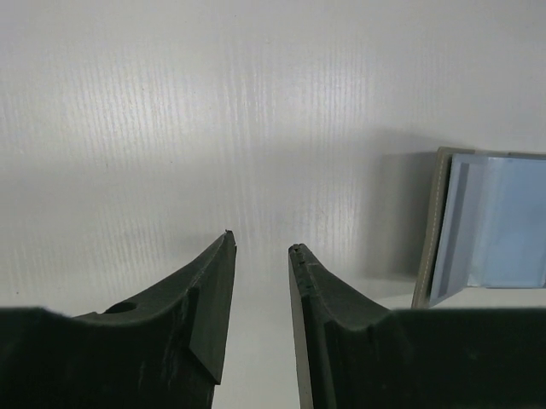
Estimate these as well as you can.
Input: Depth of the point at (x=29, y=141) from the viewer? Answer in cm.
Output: Around 18.6 cm.
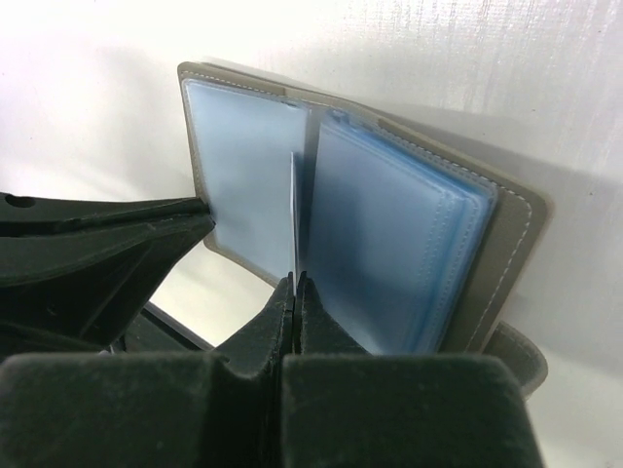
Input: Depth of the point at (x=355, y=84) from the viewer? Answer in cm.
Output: Around 13.0 cm.
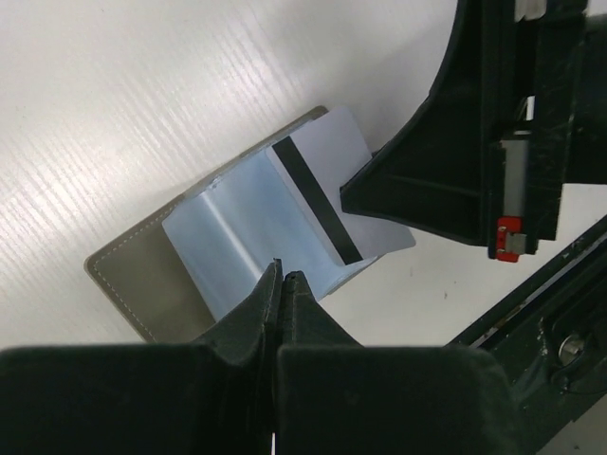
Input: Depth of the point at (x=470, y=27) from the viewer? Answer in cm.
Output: Around 11.9 cm.
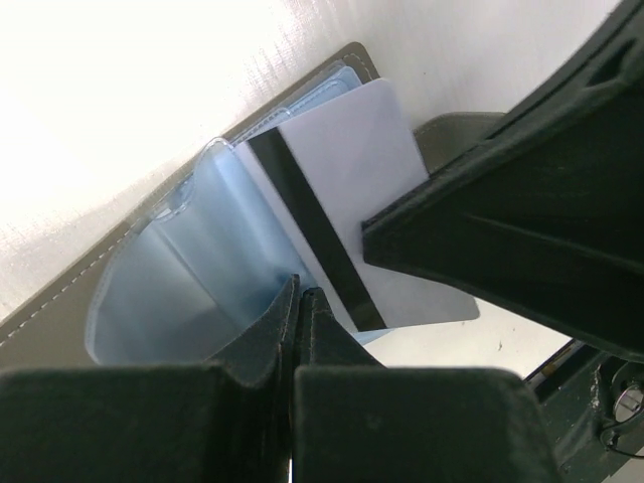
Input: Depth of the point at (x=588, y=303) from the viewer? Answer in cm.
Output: Around 9.7 cm.
